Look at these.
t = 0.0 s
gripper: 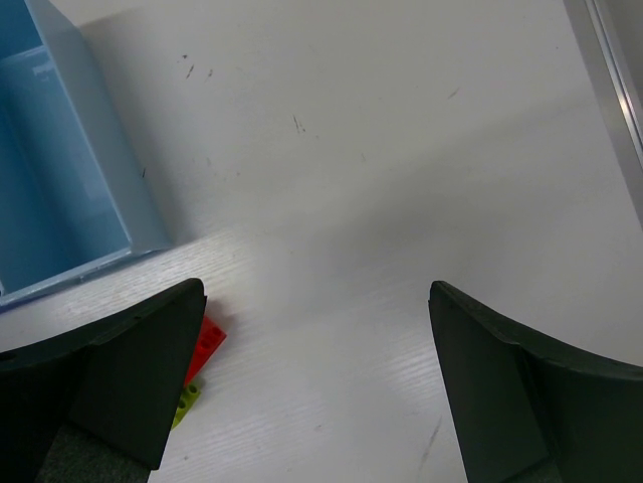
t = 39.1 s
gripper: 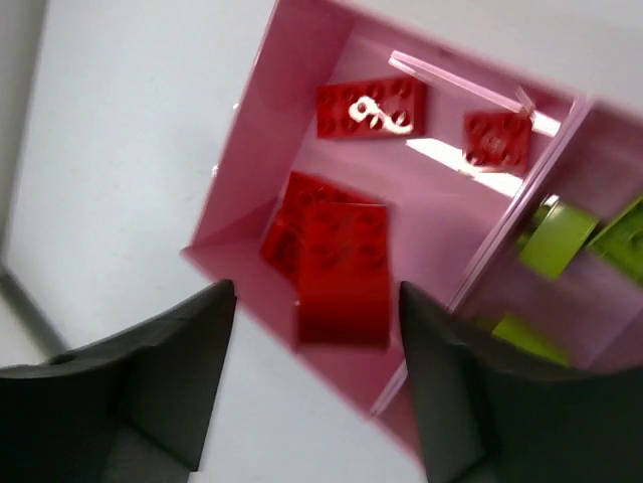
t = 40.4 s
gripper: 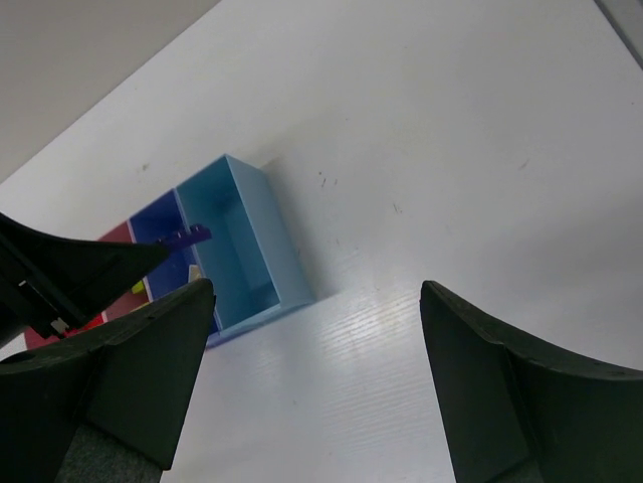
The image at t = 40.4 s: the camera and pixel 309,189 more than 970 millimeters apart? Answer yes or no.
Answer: No.
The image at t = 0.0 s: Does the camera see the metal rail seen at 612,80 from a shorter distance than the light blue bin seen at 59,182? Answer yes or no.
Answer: No.
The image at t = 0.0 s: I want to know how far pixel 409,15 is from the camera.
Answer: 299 millimeters.
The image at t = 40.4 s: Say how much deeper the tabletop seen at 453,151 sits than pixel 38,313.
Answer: 116 millimeters.
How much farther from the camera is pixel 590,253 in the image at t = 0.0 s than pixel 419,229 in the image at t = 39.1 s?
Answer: 75 millimeters.
